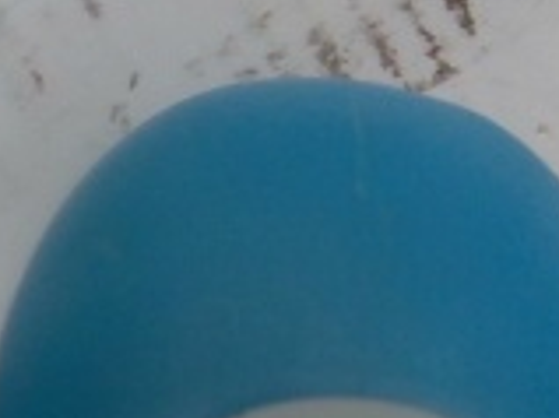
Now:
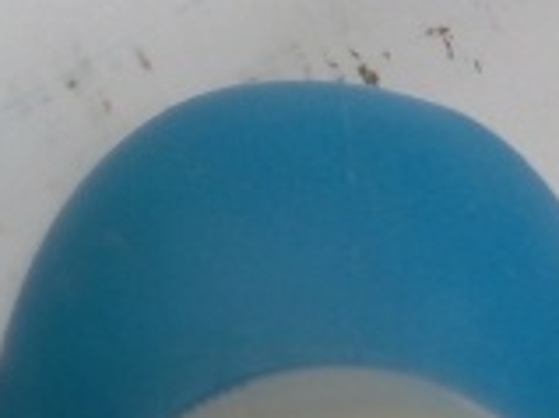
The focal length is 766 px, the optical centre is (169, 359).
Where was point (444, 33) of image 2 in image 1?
out of view
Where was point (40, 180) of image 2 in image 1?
out of view
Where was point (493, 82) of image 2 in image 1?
out of view
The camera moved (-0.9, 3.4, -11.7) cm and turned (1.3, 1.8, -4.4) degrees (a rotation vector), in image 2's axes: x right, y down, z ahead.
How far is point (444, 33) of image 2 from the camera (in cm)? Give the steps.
Match in image 1: out of view, so can't triangulate
Estimated depth ≈ 31.4 cm
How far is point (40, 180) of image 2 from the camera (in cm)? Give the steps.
Match in image 1: out of view, so can't triangulate
Estimated depth ≈ 33.3 cm
